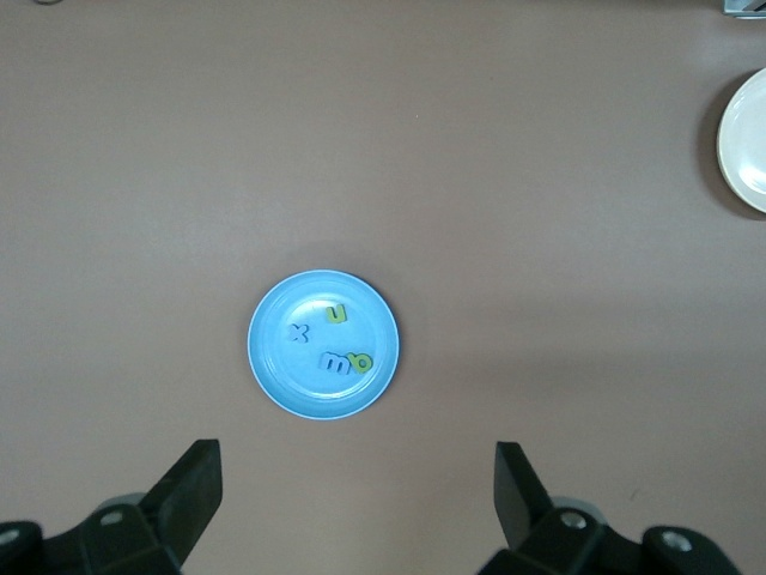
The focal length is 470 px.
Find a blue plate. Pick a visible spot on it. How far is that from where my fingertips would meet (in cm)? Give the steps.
Where the fingertips would meet: pixel (357, 468), depth: about 16.4 cm
Blue plate: pixel (323, 336), depth: about 63.0 cm
Forward = object depth - fingertip depth = 63.0 - 16.4 = 46.6 cm
Right of the fingertips: about -7.5 cm
Down from the fingertips: about -0.3 cm
Straight-line distance = sqrt(forward^2 + right^2 + down^2) = sqrt(46.6^2 + (-7.5)^2 + (-0.3)^2) = 47.2 cm
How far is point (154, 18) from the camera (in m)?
0.61
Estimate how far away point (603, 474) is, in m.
0.64
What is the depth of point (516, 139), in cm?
61.6
